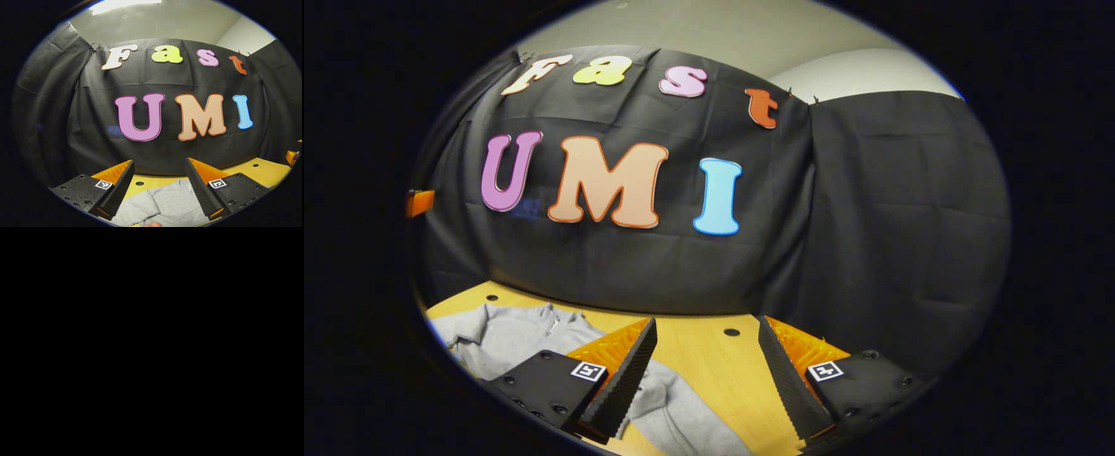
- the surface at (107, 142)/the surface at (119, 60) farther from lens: the surface at (119, 60)
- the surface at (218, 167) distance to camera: 0.475 m
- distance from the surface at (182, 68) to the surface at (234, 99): 0.471 m
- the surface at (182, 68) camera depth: 0.662 m
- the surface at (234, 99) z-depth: 0.523 m
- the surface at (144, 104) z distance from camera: 0.639 m
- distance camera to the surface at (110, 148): 0.627 m
